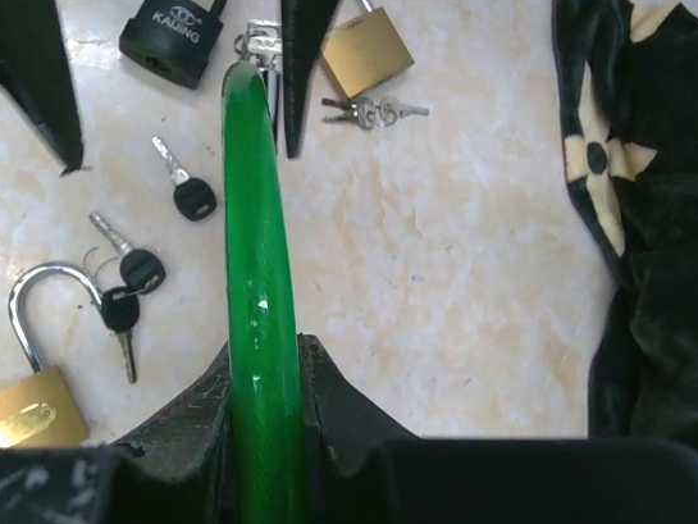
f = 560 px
Q1. For my depth test, please say which of the point at (36, 9) and the point at (454, 27) is the farther object.
A1. The point at (454, 27).

Q2. From the camera's point of view, is the point at (77, 242) or the point at (295, 461) farther away?
A2. The point at (77, 242).

Q3. The point at (302, 492) or the point at (443, 53): which one is nearer the camera?
A3. The point at (302, 492).

